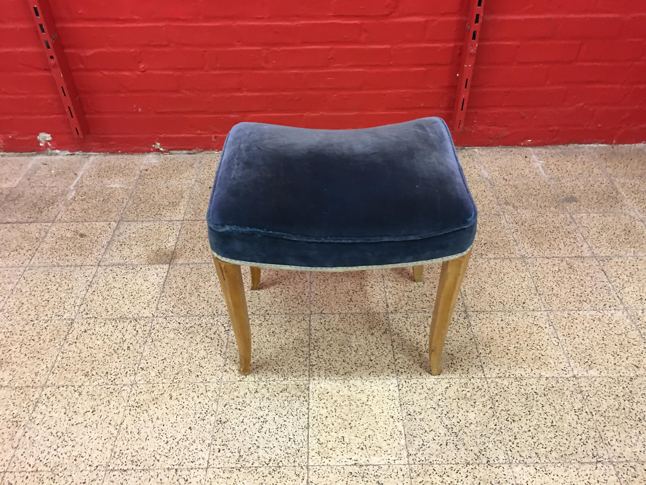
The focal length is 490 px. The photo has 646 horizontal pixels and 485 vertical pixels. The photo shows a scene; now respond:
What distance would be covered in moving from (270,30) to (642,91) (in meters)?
1.58

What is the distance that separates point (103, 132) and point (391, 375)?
1.67 metres

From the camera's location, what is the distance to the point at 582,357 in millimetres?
1310

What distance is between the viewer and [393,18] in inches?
73.7

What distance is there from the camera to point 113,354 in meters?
1.34

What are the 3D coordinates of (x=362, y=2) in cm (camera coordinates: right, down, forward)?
(15, -91, 183)

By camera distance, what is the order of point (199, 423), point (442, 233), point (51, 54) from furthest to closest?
point (51, 54), point (199, 423), point (442, 233)

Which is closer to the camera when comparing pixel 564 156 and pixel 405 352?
pixel 405 352

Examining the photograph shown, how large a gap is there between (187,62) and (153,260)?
33.4 inches

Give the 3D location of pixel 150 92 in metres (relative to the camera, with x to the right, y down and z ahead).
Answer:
(-0.72, -0.63, 2.04)

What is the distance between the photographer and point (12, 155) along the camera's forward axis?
218 centimetres

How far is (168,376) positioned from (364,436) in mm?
536

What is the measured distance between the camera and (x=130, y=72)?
199 cm

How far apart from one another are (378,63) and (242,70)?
553 millimetres

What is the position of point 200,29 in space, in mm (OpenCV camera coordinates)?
(-476, -825, 1885)

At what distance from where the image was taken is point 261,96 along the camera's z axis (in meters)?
2.05

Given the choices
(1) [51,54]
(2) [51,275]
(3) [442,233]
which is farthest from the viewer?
(1) [51,54]

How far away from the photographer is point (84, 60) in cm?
196

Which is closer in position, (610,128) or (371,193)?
(371,193)

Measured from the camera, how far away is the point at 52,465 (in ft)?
3.61

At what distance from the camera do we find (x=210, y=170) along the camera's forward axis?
2102mm

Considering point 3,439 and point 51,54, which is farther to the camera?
point 51,54

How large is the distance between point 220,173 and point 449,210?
1.66 feet
